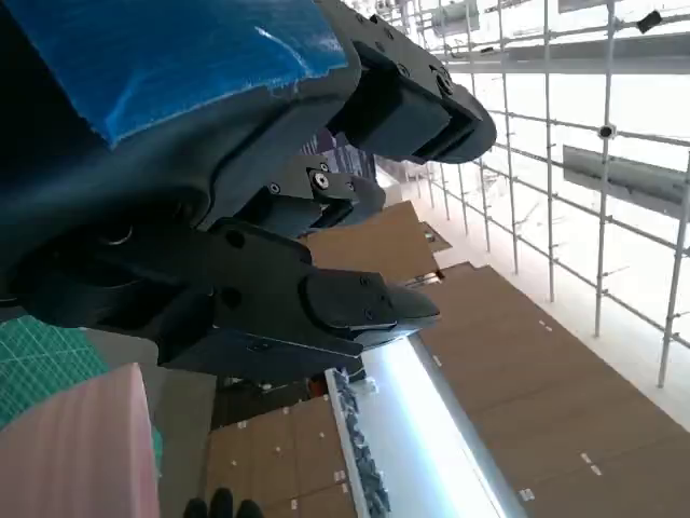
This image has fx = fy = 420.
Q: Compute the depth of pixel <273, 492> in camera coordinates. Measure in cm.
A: 209.8 centimeters.
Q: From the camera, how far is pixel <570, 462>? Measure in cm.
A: 198.4 centimeters.
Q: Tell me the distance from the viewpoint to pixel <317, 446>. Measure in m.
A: 2.268 meters.
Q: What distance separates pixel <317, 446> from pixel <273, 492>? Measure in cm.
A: 31.5 centimeters.
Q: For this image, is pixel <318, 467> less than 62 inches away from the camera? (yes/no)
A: No.
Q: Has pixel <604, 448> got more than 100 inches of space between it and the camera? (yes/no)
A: No.
